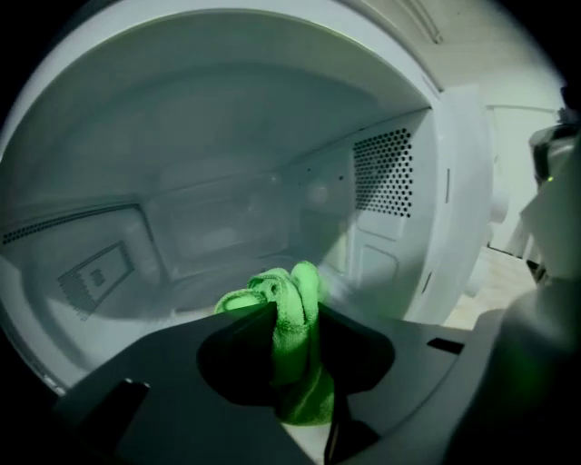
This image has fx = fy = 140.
The estimated depth of the green cloth located at column 304, row 286 from the camera is 8.7 cm.
The estimated depth of pixel column 290, row 281 from the camera is 9.5 cm.
Measured from the camera, the closer of pixel column 193, row 269 and pixel column 319, row 326 is pixel column 319, row 326.
Measured from the camera, pixel column 280, row 312 is 8.4 cm away.
The image puts pixel column 312, row 331 at a depth of 8.4 cm.
The estimated distance from the green cloth located at column 304, row 286 to pixel column 280, row 312 is 2.4 cm.
Going straight from pixel column 290, row 281 to pixel column 291, row 320 covers 2.7 cm.
